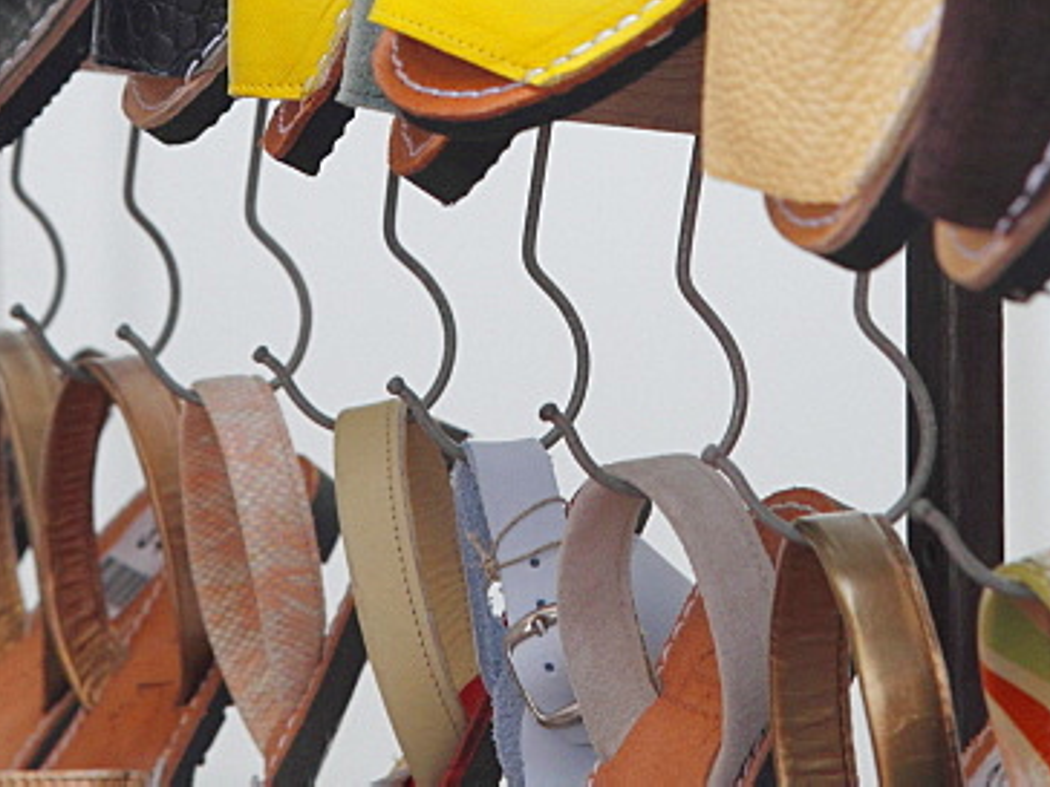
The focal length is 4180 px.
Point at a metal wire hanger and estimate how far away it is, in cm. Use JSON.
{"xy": [295, 283], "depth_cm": 112.3}
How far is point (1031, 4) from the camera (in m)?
0.772
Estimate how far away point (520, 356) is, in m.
1.515
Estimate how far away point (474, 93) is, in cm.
86.3
